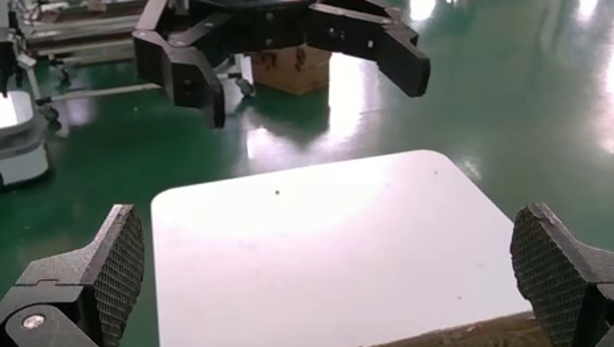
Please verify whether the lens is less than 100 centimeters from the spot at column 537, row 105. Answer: No
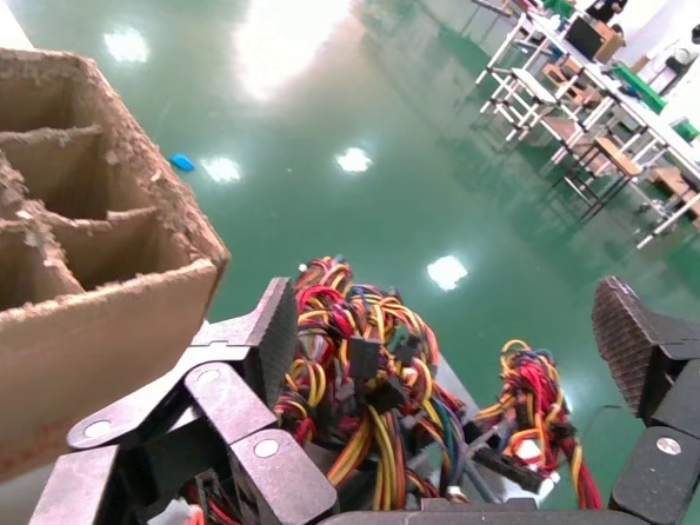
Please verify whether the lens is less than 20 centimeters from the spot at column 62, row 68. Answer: No
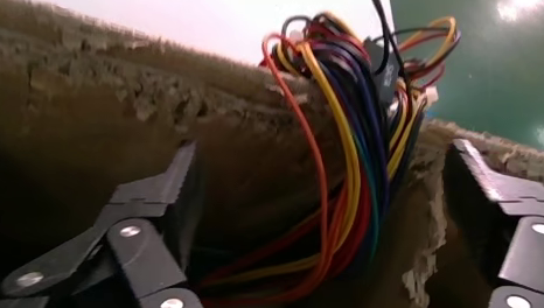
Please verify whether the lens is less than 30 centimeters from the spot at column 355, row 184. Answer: Yes
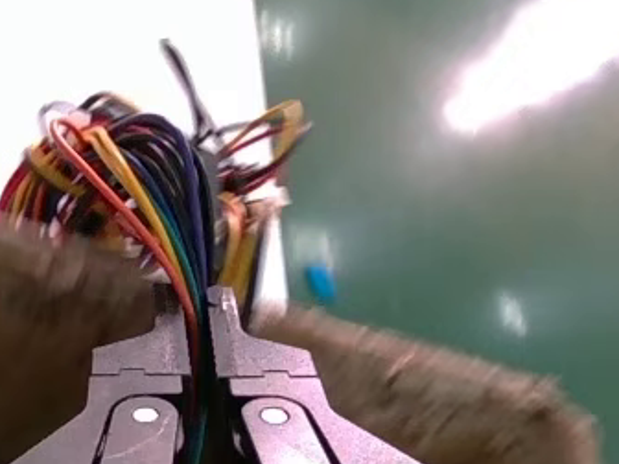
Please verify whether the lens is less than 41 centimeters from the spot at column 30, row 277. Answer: Yes
